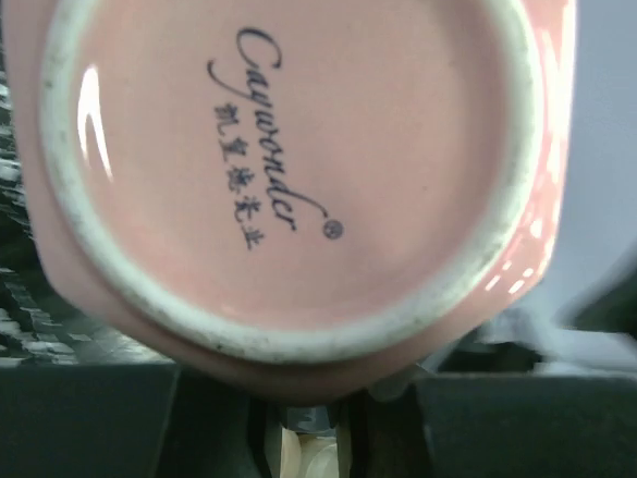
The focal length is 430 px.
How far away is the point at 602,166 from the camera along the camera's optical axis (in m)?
0.672

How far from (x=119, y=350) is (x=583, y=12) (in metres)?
0.741

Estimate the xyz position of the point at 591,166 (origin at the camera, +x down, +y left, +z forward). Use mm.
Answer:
(-118, -443, 683)

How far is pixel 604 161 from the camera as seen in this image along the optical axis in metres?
0.667

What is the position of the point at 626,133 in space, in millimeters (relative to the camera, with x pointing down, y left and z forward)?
(-158, -461, 630)

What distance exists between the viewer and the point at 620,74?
603 mm

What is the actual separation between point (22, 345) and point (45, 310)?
3.5 cm

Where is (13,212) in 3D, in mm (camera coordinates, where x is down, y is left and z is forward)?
(-25, 288, 396)

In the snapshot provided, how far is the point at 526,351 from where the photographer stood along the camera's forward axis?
596mm

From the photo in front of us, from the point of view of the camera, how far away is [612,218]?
2.283 ft

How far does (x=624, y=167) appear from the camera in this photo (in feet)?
2.134

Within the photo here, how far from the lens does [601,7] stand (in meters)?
0.581

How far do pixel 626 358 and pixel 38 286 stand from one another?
948mm

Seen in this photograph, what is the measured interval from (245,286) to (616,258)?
2.789ft

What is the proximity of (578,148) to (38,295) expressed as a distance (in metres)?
0.773

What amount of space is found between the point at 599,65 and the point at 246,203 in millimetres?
741

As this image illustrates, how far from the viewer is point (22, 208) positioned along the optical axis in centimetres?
40.1

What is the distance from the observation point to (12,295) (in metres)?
0.385
